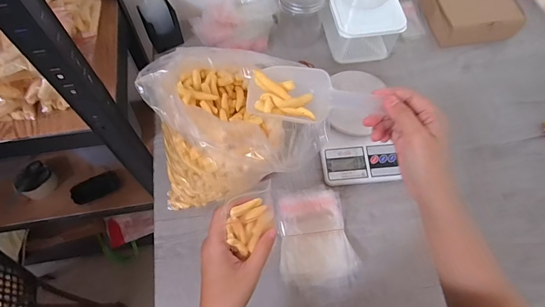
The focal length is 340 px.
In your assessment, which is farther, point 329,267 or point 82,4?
point 82,4

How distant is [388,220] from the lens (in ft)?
1.793

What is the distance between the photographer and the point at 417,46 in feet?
2.359

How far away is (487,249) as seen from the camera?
1.012 feet

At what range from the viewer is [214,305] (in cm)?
32.8

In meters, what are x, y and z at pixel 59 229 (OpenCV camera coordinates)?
(-0.717, 0.255, 1.132)

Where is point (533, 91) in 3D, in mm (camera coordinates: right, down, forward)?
(503, -118, 666)

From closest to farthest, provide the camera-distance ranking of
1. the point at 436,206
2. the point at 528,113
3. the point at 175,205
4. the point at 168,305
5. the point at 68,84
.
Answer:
the point at 436,206 → the point at 68,84 → the point at 168,305 → the point at 175,205 → the point at 528,113

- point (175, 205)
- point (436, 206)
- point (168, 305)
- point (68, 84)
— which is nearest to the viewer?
point (436, 206)

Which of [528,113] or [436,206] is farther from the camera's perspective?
[528,113]

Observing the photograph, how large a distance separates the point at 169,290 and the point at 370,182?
1.190ft

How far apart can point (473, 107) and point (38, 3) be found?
0.704m

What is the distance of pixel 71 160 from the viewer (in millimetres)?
877

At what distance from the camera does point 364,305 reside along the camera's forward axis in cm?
49.8

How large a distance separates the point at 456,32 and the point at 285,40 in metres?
0.340

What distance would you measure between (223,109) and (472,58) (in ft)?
1.798

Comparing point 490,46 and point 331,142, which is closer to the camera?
point 331,142

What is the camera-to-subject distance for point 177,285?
513 mm

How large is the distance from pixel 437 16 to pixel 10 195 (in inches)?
46.01

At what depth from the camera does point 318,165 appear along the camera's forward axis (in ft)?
1.942

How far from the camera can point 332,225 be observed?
54.3 centimetres

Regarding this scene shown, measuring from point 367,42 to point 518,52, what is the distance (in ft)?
0.976

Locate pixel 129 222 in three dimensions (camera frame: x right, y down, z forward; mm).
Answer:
(-493, 239, 1162)
